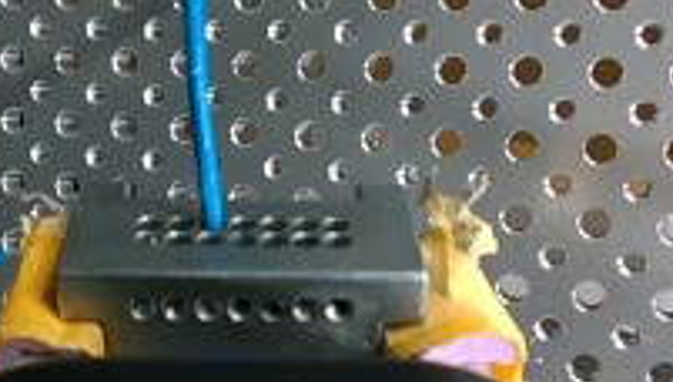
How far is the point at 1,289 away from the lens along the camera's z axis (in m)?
0.325

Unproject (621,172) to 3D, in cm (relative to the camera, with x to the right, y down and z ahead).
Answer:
(7.5, -0.5, 27.5)

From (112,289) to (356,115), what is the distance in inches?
7.12

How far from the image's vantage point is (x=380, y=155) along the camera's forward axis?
0.290m

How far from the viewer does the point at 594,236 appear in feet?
0.918

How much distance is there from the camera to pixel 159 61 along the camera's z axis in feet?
0.993

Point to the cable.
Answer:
[199, 1]

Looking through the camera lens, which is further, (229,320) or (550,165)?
(550,165)

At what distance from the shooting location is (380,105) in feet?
0.945

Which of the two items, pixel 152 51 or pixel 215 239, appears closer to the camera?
pixel 215 239

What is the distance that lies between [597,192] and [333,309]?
0.567 feet

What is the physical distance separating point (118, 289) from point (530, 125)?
18.4 cm

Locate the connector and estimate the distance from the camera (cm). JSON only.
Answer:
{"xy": [236, 256], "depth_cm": 11.8}

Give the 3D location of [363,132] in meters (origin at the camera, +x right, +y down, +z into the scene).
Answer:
(0.008, -0.017, 0.290)

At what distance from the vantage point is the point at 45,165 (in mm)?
316

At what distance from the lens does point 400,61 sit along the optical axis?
285 mm

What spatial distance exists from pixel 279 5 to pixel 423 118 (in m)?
0.053

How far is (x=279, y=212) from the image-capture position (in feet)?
0.415
